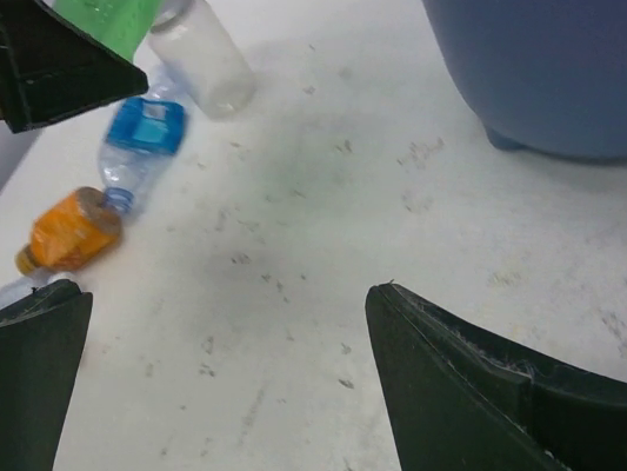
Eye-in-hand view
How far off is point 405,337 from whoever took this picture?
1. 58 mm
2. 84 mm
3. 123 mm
3
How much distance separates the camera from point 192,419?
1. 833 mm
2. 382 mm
2
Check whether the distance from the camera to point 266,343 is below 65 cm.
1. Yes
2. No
1
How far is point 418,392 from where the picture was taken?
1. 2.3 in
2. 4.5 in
2
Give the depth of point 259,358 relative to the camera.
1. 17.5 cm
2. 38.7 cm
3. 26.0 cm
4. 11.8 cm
2
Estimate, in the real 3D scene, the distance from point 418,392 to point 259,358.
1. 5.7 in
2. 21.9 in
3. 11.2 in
3
